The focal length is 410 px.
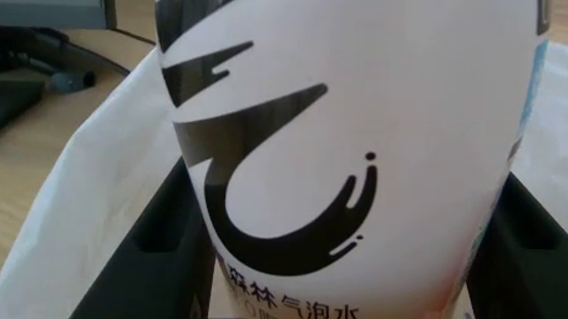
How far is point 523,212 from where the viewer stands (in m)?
0.088

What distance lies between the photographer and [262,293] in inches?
3.23

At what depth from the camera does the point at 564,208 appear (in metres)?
0.167

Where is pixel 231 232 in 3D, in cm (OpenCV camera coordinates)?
(-1.0, 1.3, 7.6)

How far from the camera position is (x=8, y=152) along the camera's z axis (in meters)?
0.341

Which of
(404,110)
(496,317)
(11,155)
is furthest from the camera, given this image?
(11,155)

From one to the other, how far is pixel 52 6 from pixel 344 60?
29.7cm

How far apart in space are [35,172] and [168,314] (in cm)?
30.5

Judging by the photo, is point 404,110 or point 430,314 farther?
point 430,314

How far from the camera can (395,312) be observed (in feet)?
0.259

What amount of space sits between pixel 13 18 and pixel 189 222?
284mm

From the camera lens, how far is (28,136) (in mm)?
365

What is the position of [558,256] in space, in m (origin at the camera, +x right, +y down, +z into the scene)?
(0.051, 0.018, 0.075)

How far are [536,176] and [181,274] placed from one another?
15.0 centimetres

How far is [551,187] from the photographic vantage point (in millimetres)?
163

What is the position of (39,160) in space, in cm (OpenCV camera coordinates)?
(-19.3, 0.0, 33.3)

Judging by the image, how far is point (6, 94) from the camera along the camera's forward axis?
15.99 inches

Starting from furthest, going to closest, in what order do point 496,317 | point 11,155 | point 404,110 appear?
1. point 11,155
2. point 496,317
3. point 404,110

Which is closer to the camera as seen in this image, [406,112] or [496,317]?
[406,112]

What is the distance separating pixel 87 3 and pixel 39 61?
8.79 inches

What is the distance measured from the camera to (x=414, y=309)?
80 millimetres

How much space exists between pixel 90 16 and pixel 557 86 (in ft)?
0.924
